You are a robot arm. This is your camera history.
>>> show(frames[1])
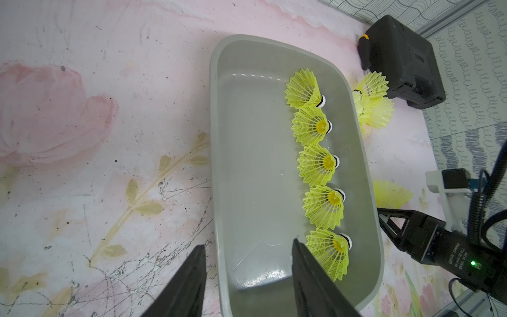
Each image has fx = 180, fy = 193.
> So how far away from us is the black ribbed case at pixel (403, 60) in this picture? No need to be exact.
43 cm
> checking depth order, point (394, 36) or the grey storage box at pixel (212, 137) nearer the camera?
The grey storage box at pixel (212, 137)
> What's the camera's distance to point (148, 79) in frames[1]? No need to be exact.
24 cm
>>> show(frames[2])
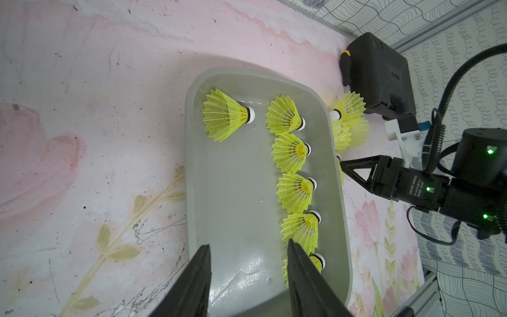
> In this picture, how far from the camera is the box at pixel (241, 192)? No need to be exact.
28 cm
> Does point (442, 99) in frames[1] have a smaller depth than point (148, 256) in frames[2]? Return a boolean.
False
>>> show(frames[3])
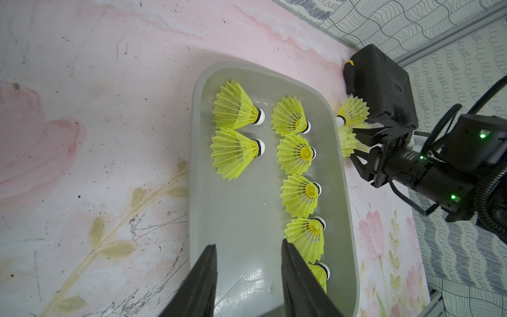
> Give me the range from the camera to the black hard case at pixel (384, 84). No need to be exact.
46 cm
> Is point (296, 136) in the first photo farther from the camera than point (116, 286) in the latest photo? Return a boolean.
True
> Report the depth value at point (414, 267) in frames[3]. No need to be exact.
50 cm
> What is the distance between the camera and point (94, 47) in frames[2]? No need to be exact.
22 cm
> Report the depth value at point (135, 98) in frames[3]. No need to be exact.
22 cm
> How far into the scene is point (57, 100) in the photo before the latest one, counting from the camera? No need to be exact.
19 cm
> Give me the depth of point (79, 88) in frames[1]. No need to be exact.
20 cm
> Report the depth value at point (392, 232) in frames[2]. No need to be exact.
49 cm
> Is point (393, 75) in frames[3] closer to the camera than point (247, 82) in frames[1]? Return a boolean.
False
